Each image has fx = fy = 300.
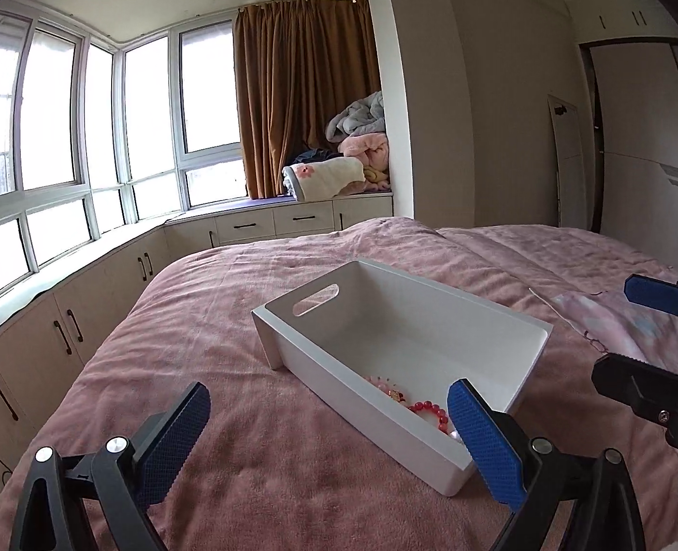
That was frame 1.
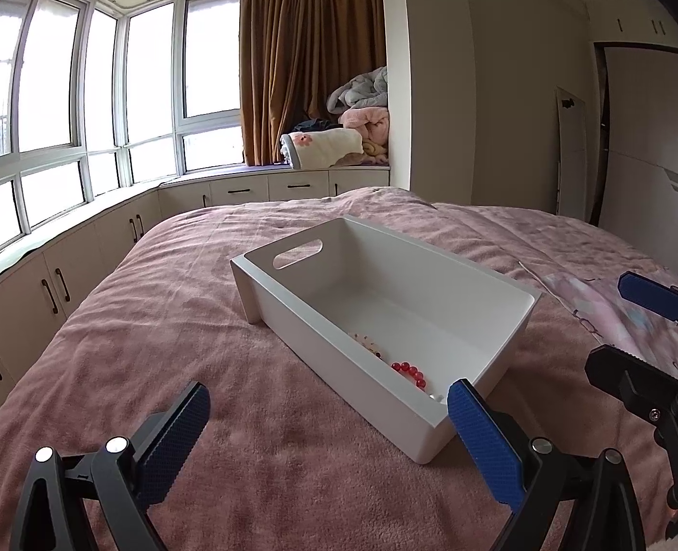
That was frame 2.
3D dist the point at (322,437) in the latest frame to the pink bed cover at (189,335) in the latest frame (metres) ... 0.22
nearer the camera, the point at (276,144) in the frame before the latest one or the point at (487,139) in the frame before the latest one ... point at (487,139) in the frame before the latest one
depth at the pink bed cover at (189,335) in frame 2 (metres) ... 0.34
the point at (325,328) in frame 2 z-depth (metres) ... 0.22
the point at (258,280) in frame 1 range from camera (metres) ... 0.63
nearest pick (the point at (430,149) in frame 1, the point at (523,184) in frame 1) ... point at (430,149) in frame 1
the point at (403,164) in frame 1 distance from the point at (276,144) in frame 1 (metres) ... 0.95
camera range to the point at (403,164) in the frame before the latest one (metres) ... 1.50
